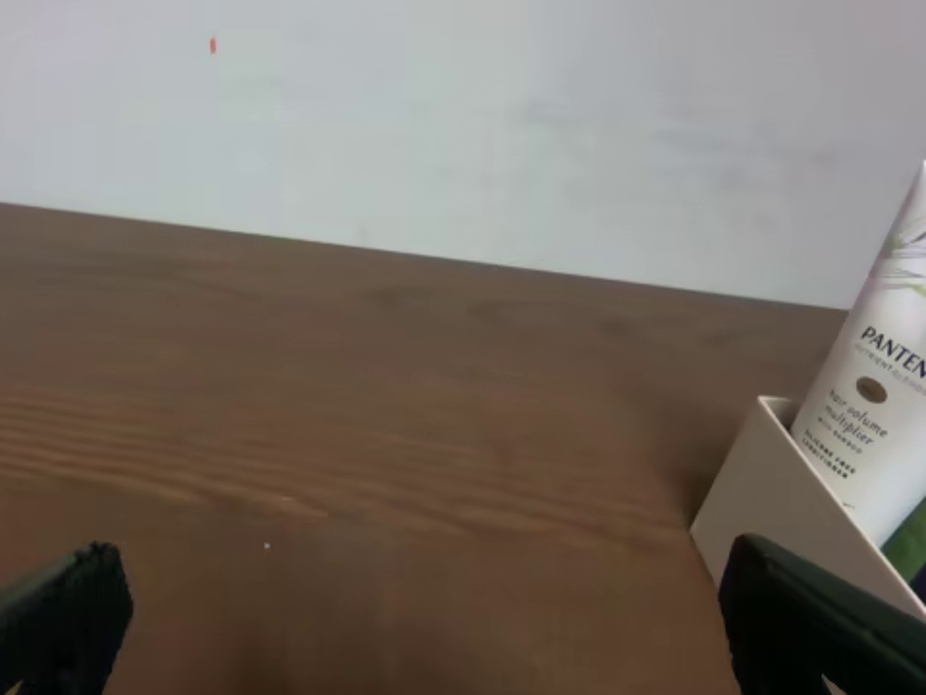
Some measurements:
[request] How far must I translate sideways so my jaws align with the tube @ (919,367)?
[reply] right 18.2 centimeters
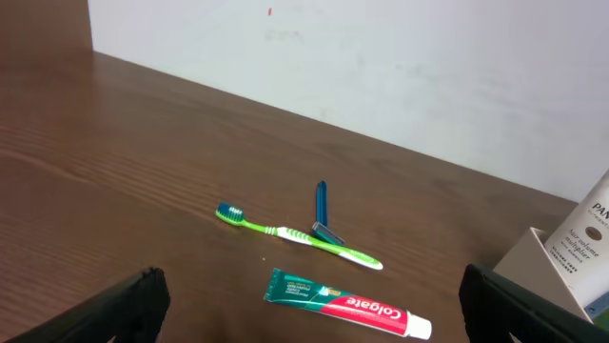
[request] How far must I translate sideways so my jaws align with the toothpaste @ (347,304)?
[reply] right 3.6 centimeters
